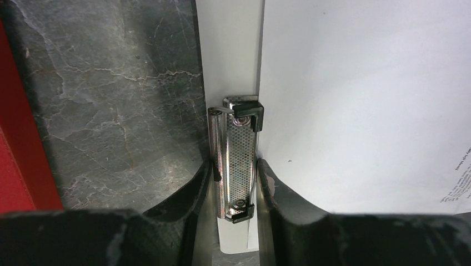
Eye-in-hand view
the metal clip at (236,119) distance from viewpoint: 12.7 cm
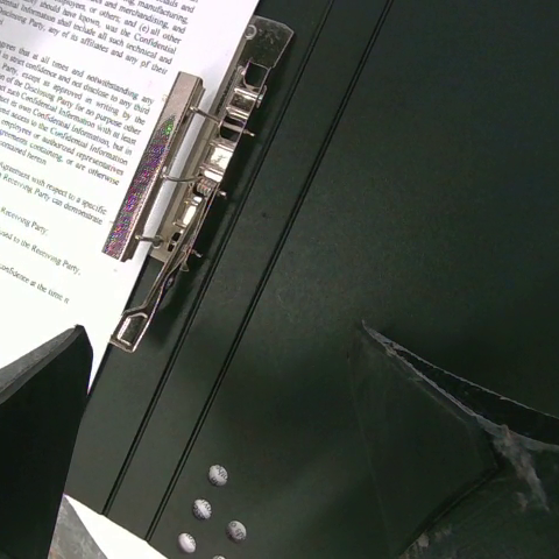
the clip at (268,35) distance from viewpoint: 19.0 cm
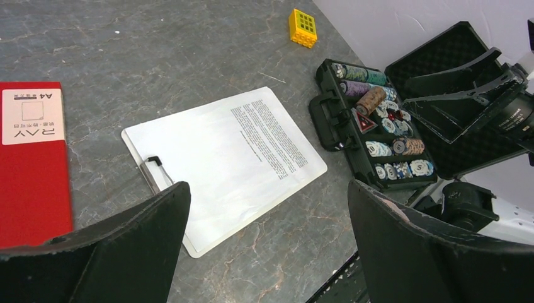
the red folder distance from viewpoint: 29.4 cm
